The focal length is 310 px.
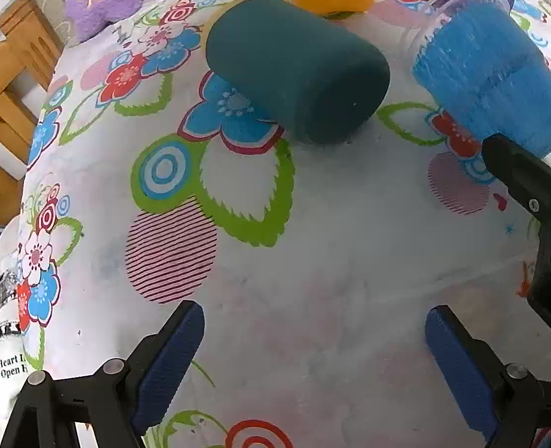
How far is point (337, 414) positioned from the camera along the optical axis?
0.346 ft

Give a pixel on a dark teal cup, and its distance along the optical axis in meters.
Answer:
(295, 69), 0.123 meters

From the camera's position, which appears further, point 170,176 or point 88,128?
point 88,128

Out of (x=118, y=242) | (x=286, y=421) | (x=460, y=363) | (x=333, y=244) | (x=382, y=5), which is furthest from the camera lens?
(x=382, y=5)

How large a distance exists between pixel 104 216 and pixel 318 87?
148mm

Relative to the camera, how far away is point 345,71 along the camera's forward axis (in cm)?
12.2

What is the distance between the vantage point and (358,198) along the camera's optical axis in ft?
0.471

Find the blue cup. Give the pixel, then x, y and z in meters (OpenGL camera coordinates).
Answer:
(482, 73), at (0.082, 0.062, -0.091)

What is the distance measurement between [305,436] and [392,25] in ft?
0.942

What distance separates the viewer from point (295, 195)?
0.151 m

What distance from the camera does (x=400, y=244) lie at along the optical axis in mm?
130

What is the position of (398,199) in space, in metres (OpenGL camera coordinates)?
(0.060, 0.012, -0.139)

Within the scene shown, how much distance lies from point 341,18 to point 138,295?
26.0 centimetres

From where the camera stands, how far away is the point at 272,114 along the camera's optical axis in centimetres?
14.3

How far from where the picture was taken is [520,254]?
0.113 meters

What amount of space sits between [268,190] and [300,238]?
0.103 ft

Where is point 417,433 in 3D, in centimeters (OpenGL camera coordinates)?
(5.6, -8.8, -9.4)

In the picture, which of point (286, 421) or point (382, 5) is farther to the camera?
point (382, 5)

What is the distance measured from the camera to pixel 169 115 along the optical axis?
0.654 feet
